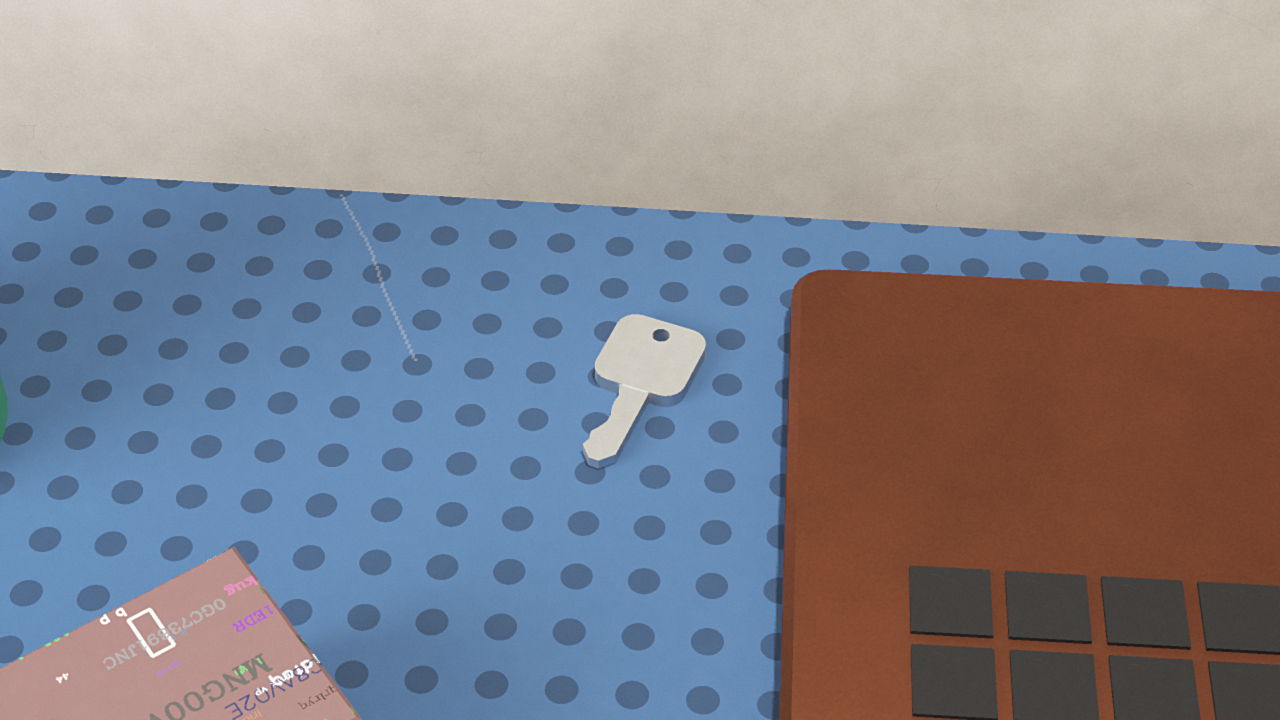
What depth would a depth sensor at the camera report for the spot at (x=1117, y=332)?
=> 468 mm
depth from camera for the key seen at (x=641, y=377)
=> 470 mm
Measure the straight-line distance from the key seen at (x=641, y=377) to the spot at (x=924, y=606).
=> 89 mm
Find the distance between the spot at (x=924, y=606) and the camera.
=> 416 mm
